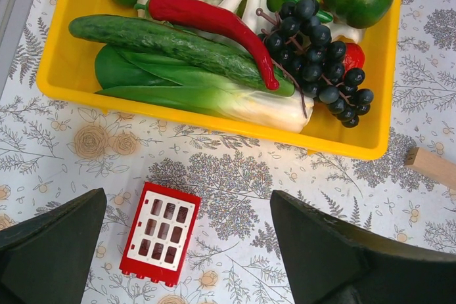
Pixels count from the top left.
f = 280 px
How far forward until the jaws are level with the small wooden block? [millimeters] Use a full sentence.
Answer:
The along-axis distance from the fingertips to the small wooden block works out to 141 millimeters.
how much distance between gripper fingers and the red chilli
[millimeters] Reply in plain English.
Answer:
Straight-line range from the fingertips to the red chilli: 206 millimeters.
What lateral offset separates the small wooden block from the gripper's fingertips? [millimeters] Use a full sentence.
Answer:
The sideways correction needed to align the end effector with the small wooden block is 291 millimeters right.
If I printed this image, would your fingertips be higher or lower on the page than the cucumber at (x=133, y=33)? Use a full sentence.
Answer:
The fingertips are lower in the image.
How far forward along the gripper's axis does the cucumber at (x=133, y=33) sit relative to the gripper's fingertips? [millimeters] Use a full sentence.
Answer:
The approach-axis offset between the TCP and the cucumber at (x=133, y=33) is 174 millimeters.
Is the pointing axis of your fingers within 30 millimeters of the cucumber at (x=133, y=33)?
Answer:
No.
